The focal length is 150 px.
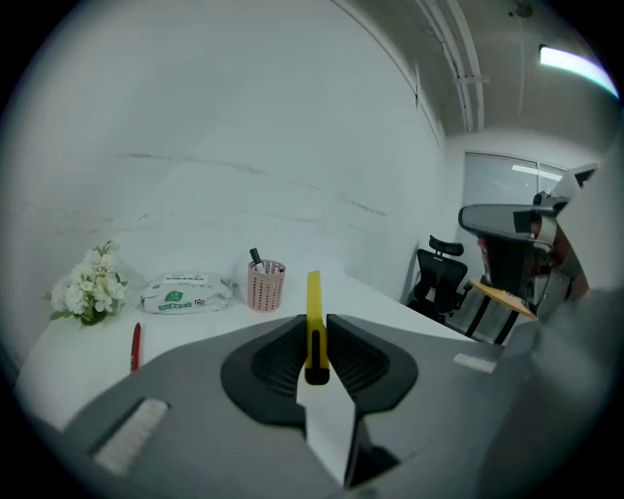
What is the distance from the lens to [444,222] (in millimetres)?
1704

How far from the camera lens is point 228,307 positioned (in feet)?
0.942

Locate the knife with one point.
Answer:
(312, 316)

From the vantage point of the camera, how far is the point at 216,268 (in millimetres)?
330

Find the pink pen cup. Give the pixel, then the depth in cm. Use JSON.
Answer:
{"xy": [265, 285], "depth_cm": 29.4}

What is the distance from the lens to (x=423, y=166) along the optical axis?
96.6cm

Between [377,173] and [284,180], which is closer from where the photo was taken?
[284,180]

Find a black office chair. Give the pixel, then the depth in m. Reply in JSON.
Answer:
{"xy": [439, 277], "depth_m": 1.247}

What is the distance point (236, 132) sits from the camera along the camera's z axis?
266mm

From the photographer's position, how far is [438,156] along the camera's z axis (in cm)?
124.2

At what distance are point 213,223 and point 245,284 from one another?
184 mm

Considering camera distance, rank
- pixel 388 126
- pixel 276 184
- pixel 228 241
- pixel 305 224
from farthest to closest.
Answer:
pixel 388 126 > pixel 305 224 > pixel 276 184 > pixel 228 241

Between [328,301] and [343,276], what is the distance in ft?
0.731

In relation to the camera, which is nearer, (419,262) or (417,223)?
(417,223)

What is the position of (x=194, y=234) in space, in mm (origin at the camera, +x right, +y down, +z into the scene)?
(-268, -31, 281)

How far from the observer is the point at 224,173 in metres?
0.285

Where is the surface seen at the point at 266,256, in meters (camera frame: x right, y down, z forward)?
(-0.131, 0.025, 0.406)

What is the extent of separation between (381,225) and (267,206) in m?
0.610

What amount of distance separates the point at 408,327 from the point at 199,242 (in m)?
0.570

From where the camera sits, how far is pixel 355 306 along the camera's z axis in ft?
1.318
